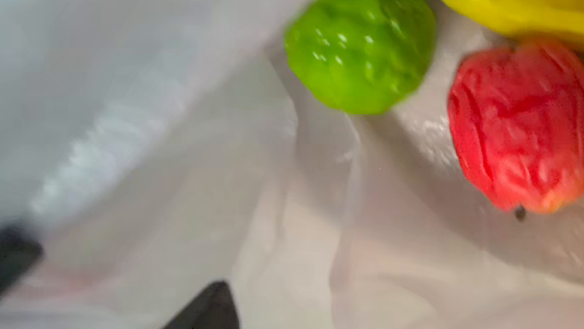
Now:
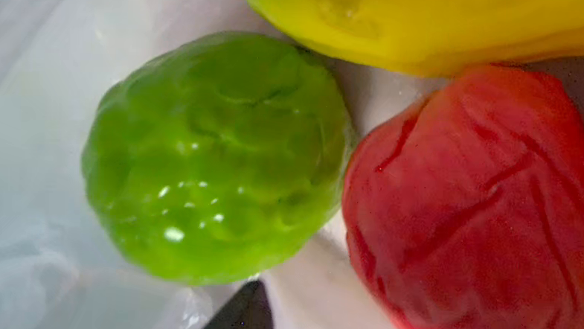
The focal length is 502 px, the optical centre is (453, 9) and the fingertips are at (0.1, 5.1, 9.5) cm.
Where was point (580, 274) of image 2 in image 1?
[582, 150]
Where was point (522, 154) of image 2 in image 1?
[572, 82]
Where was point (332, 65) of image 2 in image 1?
[439, 12]
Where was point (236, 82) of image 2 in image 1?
out of view
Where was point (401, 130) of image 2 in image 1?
[507, 51]
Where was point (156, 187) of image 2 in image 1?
[348, 32]
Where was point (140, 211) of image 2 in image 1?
[334, 41]
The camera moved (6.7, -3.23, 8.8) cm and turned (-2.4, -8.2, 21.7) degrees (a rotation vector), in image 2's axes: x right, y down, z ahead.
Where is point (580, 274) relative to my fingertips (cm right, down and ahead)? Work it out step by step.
Same point in image 1: (582, 150)
Lens distortion: small
Without the rotation = (582, 150) rotated by (2.4, 8.2, -21.7) degrees = (701, 61)
Shift in y = 61 − 274 = -213 px
Pixels from centre = 61 − 9 = 52 px
Depth = (focal length × move down − pixels from centre × move ahead) / shift = (502 × (-3.23) − 52 × 8.8) / (-213) = (-1621.46 − 457.6) / (-213) = -2079.06 / (-213) = 9.8 cm
Right of the camera ≈ 2.5 cm
Down from the camera ≈ 4.8 cm
From the fingertips = (right, down, depth) − fingertips = (2.5, 4.8, 9.8) − (0.1, 5.1, 9.5) = (2.4, -0.3, 0.3) cm
Is that point where the fingertips would close? maybe
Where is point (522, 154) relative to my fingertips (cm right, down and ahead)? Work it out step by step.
Same point in image 1: (572, 82)
Lens distortion: small
Without the rotation = (572, 82) rotated by (2.4, 8.2, -21.7) degrees = (665, -1)
Shift in y = -1 − 154 = -155 px
Pixels from centre = -1 − 9 = -10 px
Depth = (focal length × move down − pixels from centre × move ahead) / shift = (502 × (-3.23) − (-10) × 8.8) / (-155) = (-1621.46 − (-88)) / (-155) = -1533.46 / (-155) = 9.9 cm
Right of the camera ≈ 1.3 cm
Down from the camera ≈ 2.7 cm
From the fingertips = (right, down, depth) − fingertips = (1.3, 2.7, 9.9) − (0.1, 5.1, 9.5) = (1.2, -2.4, 0.4) cm
Is that point where the fingertips would close? no
